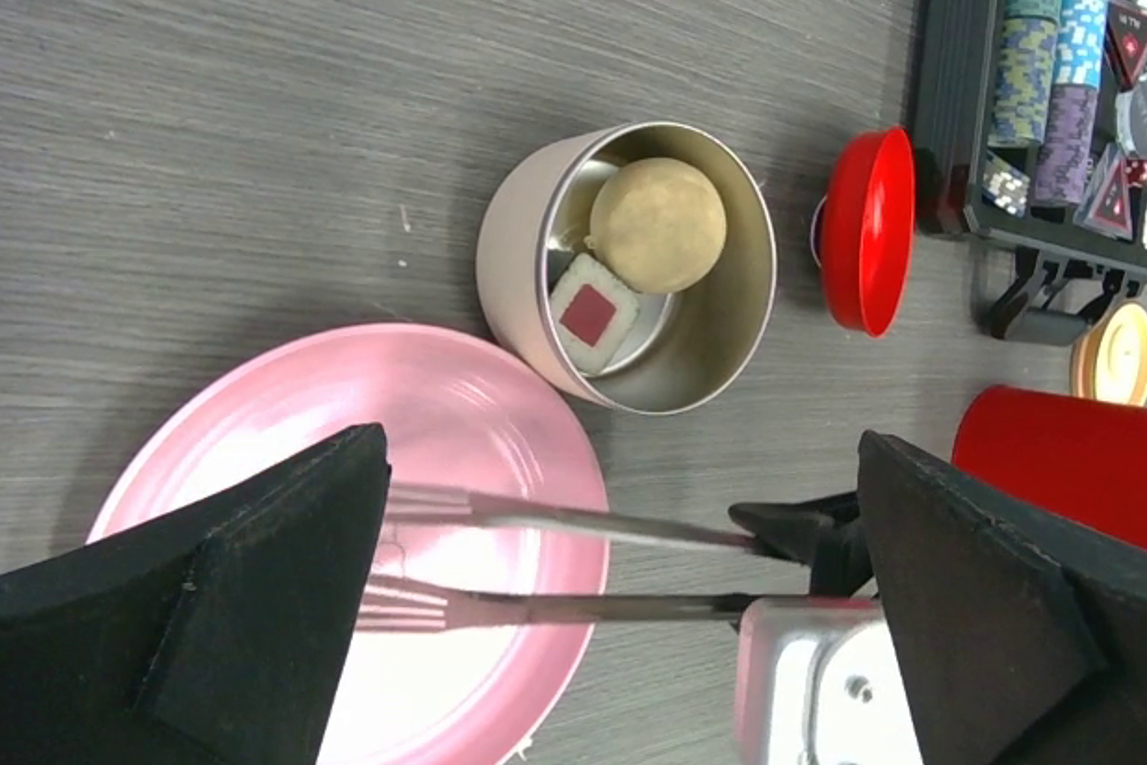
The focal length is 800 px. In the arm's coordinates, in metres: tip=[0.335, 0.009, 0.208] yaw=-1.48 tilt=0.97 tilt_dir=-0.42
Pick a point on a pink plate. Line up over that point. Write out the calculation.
Pink plate: pixel (450, 695)
Where the gripper would land: (348, 366)
Offset right in the picture ≈ 0.046 m
Offset up in the picture ≈ -0.147 m
Picture right, in the arm's axes = (cos(yaw), sin(yaw)) = (cos(-1.48), sin(-1.48)) = (0.091, -0.996)
Picture up, in the arm's axes = (-sin(yaw), cos(yaw)) = (0.996, 0.091)
Move = offset right × picture right + offset up × picture up = 0.046 × (0.091, -0.996) + (-0.147) × (0.996, 0.091) = (-0.142, -0.059) m
New position = tip + move = (0.335, 0.009) + (-0.142, -0.059) = (0.193, -0.050) m
Length of the move = √((-0.142)² + (-0.059)²) = 0.154 m
Lined up already (within 0.02 m)? 0.154 ≥ 0.02, so no
